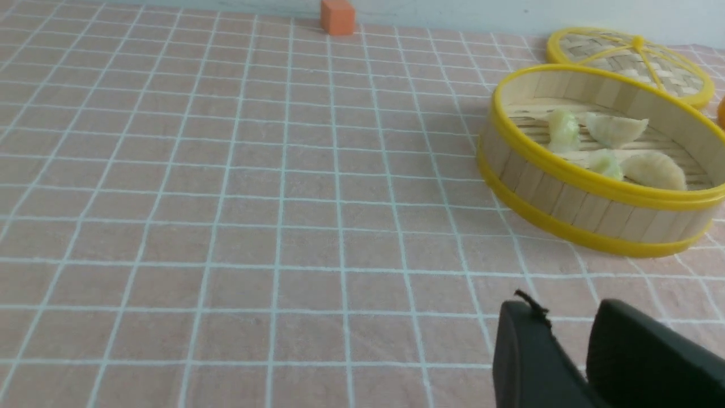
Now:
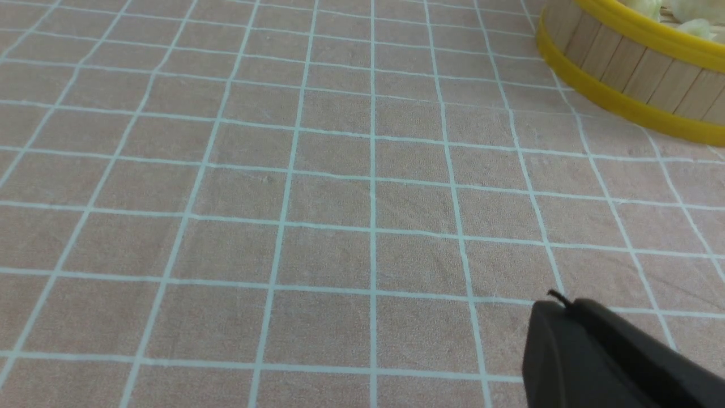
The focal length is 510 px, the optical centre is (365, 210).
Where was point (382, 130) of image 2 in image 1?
[350, 262]
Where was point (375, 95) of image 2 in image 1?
[342, 228]
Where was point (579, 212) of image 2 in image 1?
hidden
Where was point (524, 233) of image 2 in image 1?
[476, 357]
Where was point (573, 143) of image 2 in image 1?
[513, 263]
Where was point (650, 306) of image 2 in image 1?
out of view
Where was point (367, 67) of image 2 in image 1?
[333, 199]
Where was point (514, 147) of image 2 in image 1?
[463, 271]
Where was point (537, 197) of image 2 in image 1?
[485, 320]
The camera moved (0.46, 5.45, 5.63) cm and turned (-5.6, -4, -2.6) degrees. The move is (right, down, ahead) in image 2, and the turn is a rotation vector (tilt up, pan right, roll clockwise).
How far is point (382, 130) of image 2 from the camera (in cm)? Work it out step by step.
Same point in image 1: (350, 262)
Lens distortion: small
With the camera's turn undone = (350, 262) rotated by (5.6, 4, 2.6) degrees = (384, 212)
Disparity in y = 212 - 130 = 82 px
Pixels from centre = 212 - 210 = 2 px
Depth = (focal length * move down - pixels from centre * move ahead) / disparity = (510 * 5.45 - 2 * 5.63) / 82 = (2779.5 - 11.26) / 82 = 2768.24 / 82 = 33.8 cm
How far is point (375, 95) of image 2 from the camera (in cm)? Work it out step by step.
Same point in image 1: (342, 228)
Lens distortion: small
With the camera's turn undone = (342, 228) rotated by (5.6, 4, 2.6) degrees = (378, 178)
Disparity in y = 178 - 95 = 83 px
Pixels from centre = 178 - 210 = -32 px
Depth = (focal length * move down - pixels from centre * move ahead) / disparity = (510 * 5.45 - (-32) * 5.63) / 83 = (2779.5 - (-180.16)) / 83 = 2959.66 / 83 = 35.7 cm
